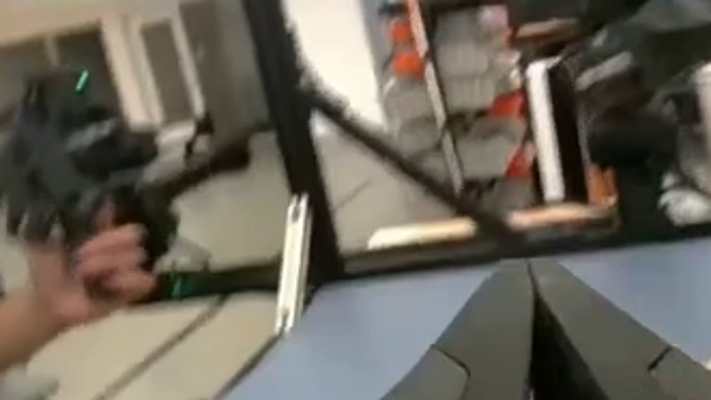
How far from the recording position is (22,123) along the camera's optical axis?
724mm

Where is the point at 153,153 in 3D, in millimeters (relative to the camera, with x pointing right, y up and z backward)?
(-220, 53, -808)

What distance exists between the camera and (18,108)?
73.5cm

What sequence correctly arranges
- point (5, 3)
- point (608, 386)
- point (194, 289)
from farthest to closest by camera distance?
point (5, 3) → point (194, 289) → point (608, 386)

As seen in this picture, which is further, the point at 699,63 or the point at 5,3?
the point at 5,3

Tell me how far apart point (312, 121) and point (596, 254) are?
337 millimetres

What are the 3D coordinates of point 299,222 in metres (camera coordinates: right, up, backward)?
(-0.057, -0.024, -0.774)

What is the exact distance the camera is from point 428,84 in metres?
2.71

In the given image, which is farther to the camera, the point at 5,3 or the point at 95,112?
the point at 5,3

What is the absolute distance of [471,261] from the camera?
2.476ft

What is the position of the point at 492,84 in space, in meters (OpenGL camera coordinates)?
(0.552, 0.460, -2.714)

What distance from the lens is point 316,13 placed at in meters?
4.84

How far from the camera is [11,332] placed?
736 mm

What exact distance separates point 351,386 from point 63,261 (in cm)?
34.0

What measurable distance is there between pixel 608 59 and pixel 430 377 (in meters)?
0.52

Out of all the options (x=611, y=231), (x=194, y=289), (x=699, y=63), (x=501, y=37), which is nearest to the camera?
(x=699, y=63)

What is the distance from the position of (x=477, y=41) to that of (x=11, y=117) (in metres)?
2.19

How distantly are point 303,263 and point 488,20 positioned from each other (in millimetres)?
2224

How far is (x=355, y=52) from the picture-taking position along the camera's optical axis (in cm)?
480.7

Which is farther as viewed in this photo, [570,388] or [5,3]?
[5,3]

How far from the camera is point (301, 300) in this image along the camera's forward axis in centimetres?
74.0

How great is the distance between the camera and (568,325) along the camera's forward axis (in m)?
0.08

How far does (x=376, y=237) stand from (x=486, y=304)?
2.772 feet
